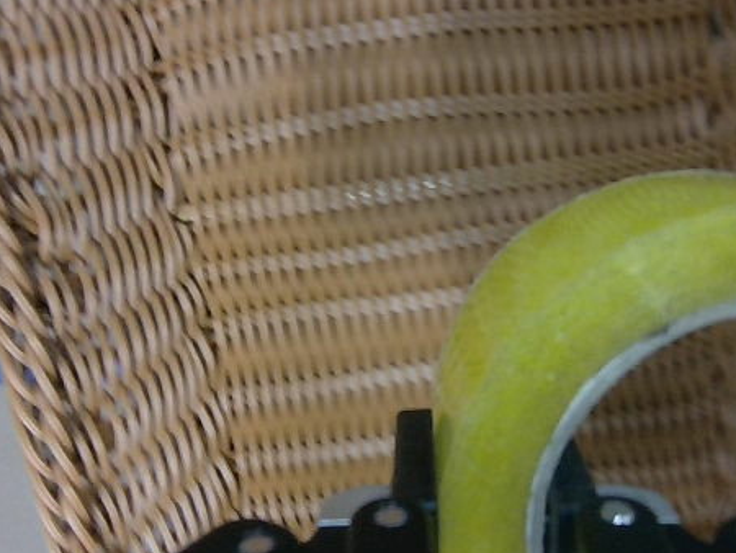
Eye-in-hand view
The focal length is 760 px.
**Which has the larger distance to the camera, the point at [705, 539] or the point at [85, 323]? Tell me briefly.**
My answer is the point at [705, 539].

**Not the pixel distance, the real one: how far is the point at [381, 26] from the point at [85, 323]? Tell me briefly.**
~12.1 centimeters

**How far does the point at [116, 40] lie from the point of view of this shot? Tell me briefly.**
Depth: 22.8 centimeters.

